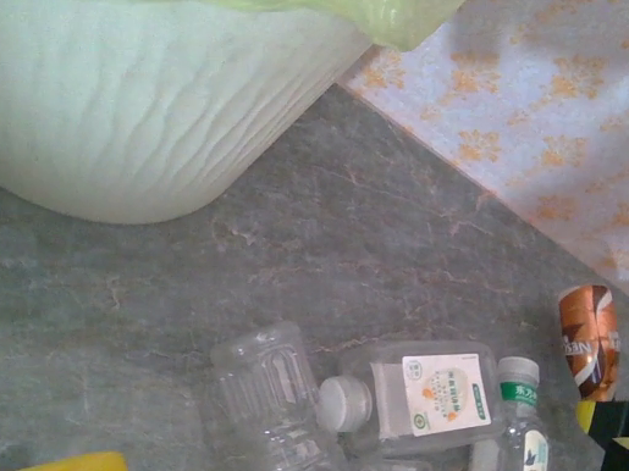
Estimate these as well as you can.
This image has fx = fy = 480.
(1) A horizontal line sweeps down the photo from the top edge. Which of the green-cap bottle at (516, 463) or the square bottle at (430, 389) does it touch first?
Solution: the square bottle
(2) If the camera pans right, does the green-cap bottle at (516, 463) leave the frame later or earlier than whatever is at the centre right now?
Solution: later
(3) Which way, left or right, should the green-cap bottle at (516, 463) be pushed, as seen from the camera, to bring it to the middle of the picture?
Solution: left
